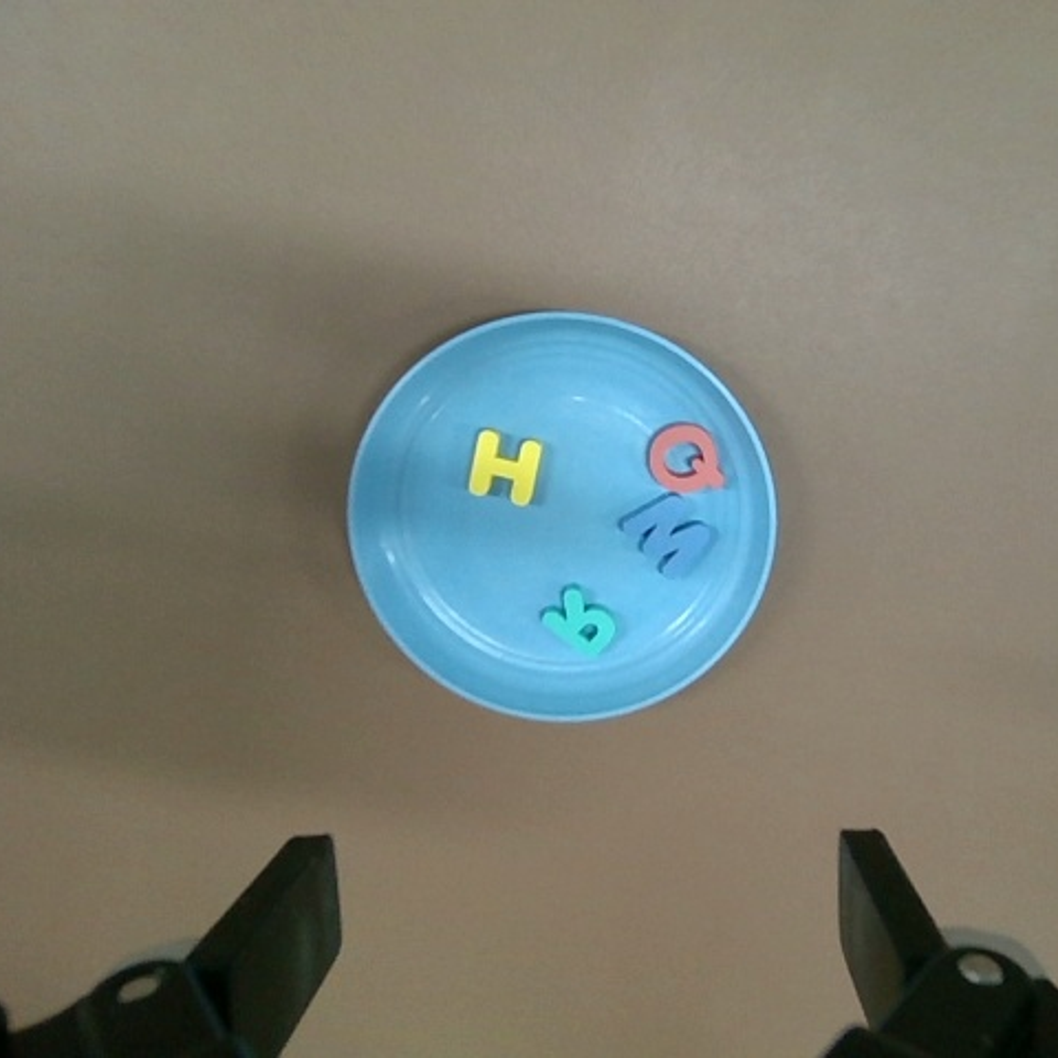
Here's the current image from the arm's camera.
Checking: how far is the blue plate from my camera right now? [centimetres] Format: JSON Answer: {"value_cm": 41.8}
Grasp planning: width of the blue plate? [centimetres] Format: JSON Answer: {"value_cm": 19.5}
